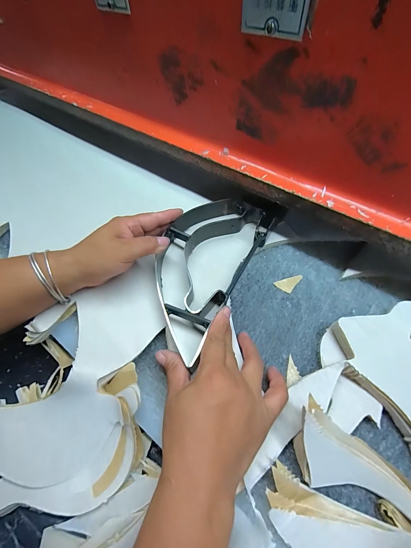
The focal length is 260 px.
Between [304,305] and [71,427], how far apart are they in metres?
0.29

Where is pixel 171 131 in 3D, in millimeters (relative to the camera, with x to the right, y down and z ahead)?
(-50, -207, 377)

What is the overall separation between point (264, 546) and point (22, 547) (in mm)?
209

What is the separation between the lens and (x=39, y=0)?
0.43 m

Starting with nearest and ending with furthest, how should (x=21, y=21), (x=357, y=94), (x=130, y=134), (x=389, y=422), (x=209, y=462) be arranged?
(x=209, y=462), (x=357, y=94), (x=389, y=422), (x=130, y=134), (x=21, y=21)

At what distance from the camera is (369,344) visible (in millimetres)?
260

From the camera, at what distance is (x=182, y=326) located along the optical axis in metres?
0.30

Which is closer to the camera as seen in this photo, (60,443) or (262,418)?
(262,418)

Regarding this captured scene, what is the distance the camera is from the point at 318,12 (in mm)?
198

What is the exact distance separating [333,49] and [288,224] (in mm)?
203

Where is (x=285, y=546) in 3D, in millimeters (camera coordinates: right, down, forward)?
(63, 214, 204)

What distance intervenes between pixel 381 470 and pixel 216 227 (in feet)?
0.96

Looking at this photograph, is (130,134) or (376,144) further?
(130,134)

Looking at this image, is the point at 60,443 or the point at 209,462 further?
the point at 60,443

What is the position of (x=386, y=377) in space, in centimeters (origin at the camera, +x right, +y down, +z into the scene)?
(17.2, 9.8, 24.5)

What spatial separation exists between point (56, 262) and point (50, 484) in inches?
8.59

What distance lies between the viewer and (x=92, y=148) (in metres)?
0.53

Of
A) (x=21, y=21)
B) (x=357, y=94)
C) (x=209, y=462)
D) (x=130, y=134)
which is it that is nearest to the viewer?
(x=209, y=462)

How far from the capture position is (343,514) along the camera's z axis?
0.692ft

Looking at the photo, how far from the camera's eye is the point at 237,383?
0.22 metres

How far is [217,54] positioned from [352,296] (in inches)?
12.26

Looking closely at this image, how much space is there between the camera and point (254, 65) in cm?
25.3

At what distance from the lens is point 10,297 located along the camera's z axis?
272 millimetres
